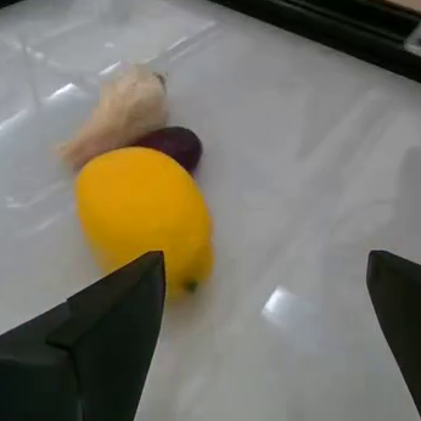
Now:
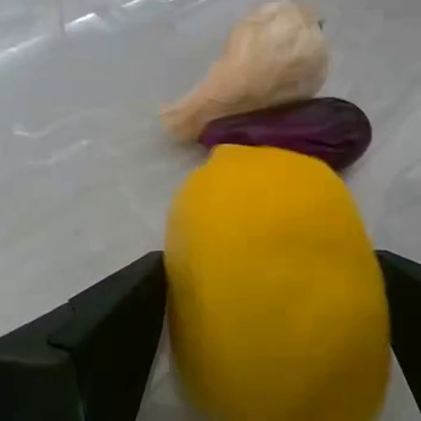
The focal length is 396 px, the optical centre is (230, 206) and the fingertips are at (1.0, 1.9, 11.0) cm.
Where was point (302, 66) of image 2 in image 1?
[143, 106]
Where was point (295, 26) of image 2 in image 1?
[134, 81]
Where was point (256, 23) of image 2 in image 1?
[111, 83]
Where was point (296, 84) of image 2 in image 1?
[144, 119]
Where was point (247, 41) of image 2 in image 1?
[106, 95]
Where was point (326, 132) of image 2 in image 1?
[165, 147]
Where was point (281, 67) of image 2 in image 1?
[128, 108]
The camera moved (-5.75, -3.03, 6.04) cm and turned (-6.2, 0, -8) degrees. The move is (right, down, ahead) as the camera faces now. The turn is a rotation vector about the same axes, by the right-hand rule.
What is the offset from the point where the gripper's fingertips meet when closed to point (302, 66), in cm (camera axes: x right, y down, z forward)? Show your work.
Same point in image 1: (143, 106)
Lens distortion: small
Without the rotation = (143, 106) rotated by (6.2, 0, 8) degrees = (158, 47)
Parallax in x = 158 - 302 = -144 px
Pixels from centre = 158 - 230 = -72 px
Depth = (focal length * move right - pixels from centre * move ahead) / parallax = (396 * (-5.75) - (-72) * 6.04) / (-144) = (-2277 - (-434.88)) / (-144) = -1842.12 / (-144) = 12.8 cm
Right of the camera = (x - centre x) * depth / focal length = (302 - 230) * 12.8 / 396 = 2.3 cm
Down from the camera = (y - centre y) * depth / focal length = (66 - 206) * 12.8 / 396 = -4.5 cm
Offset = (right, down, depth) - fingertips = (2.3, -4.5, 12.8) - (1.0, 1.9, 11.0) = (1.3, -6.4, 1.8) cm
If I closed now, would that point be between the fingertips? no
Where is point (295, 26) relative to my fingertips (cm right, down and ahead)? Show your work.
Same point in image 1: (134, 81)
Lens distortion: small
Without the rotation = (134, 81) rotated by (6.2, 0, 8) degrees = (152, 19)
Parallax in x = 152 - 295 = -143 px
Pixels from centre = 152 - 230 = -78 px
Depth = (focal length * move right - pixels from centre * move ahead) / parallax = (396 * (-5.75) - (-78) * 6.04) / (-143) = (-2277 - (-471.12)) / (-143) = -1805.88 / (-143) = 12.6 cm
Right of the camera = (x - centre x) * depth / focal length = (295 - 230) * 12.6 / 396 = 2.1 cm
Down from the camera = (y - centre y) * depth / focal length = (26 - 206) * 12.6 / 396 = -5.7 cm
Offset = (right, down, depth) - fingertips = (2.1, -5.7, 12.6) - (1.0, 1.9, 11.0) = (1.1, -7.6, 1.6) cm
If I closed now, would that point be between the fingertips? no
